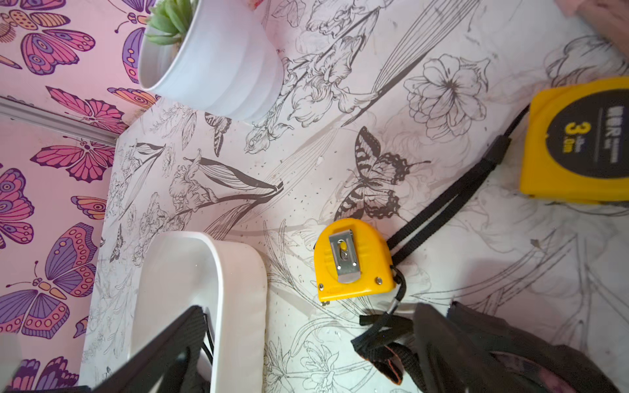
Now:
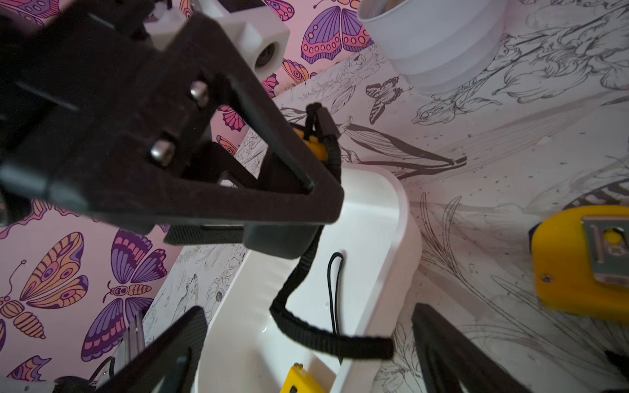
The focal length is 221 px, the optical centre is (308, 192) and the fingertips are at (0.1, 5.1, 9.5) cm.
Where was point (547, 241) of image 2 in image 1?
[319, 256]
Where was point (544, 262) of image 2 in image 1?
[319, 274]
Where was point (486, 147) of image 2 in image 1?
[291, 170]
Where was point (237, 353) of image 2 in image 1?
out of view
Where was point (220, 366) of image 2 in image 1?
out of view
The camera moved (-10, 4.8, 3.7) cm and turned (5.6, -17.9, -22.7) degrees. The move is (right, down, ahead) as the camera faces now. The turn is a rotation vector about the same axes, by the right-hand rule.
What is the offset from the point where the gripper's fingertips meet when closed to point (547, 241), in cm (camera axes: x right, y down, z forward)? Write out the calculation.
Same point in image 1: (319, 256)
Lens distortion: small
With the camera's turn undone = (319, 256) rotated by (-5.6, 17.9, 22.7) degrees = (358, 297)
Shift in x = 358 - 547 = -189 px
Pixels from centre = 358 - 308 = 50 px
Depth = (focal length × move right - pixels from centre × move ahead) / shift = (221 × (-10) - 50 × 3.7) / (-189) = (-2210 - 185) / (-189) = -2395 / (-189) = 12.7 cm
Right of the camera ≈ 13.8 cm
Down from the camera ≈ 2.6 cm
Offset = (right, down, depth) - fingertips = (13.8, 2.6, 12.7) - (0.1, 5.1, 9.5) = (13.7, -2.5, 3.2) cm
Is that point where the fingertips would close? no
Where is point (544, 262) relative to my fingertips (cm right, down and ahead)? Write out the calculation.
Same point in image 1: (319, 274)
Lens distortion: small
With the camera's turn undone = (319, 274) rotated by (-5.6, 17.9, 22.7) degrees = (351, 315)
Shift in x = 351 - 544 = -193 px
Pixels from centre = 351 - 308 = 43 px
Depth = (focal length × move right - pixels from centre × move ahead) / shift = (221 × (-10) - 43 × 3.7) / (-193) = (-2210 - 159.1) / (-193) = -2369.1 / (-193) = 12.3 cm
Right of the camera ≈ 13.2 cm
Down from the camera ≈ 3.7 cm
Offset = (right, down, depth) - fingertips = (13.2, 3.7, 12.3) - (0.1, 5.1, 9.5) = (13.1, -1.4, 2.8) cm
Is that point where the fingertips would close? no
